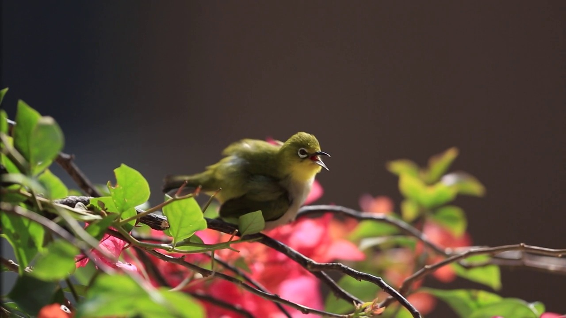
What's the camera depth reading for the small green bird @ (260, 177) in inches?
17.2 in
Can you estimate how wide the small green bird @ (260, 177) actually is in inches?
2.1 in
